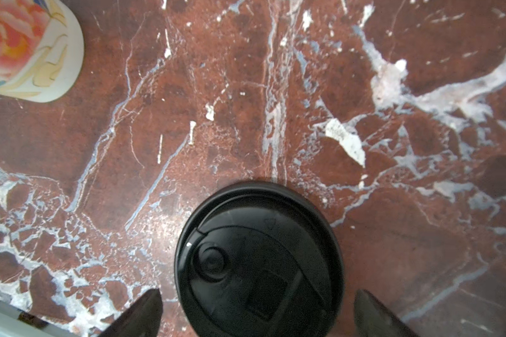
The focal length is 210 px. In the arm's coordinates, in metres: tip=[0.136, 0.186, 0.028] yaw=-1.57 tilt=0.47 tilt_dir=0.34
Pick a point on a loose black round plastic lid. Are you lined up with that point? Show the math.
Loose black round plastic lid: at (258, 265)
Going straight down, the gripper lands at: (259, 292)
Offset right in the picture ≈ 0.000 m
Offset up in the picture ≈ 0.012 m
Picture right, in the arm's axes = (cos(yaw), sin(yaw)) = (cos(-1.57), sin(-1.57)) = (0.001, -1.000)
Picture up, in the arm's axes = (-sin(yaw), cos(yaw)) = (1.000, 0.001)
Move = offset right * picture right + offset up * picture up = 0.000 * (0.001, -1.000) + 0.012 * (1.000, 0.001) = (0.012, 0.000) m
Goal = tip + move = (0.136, 0.186) + (0.012, 0.000) = (0.148, 0.186) m
Distance to move = sqrt(0.012^2 + 0.000^2) = 0.012 m
Lined up (within 0.02 m)? 0.012 < 0.02, so yes
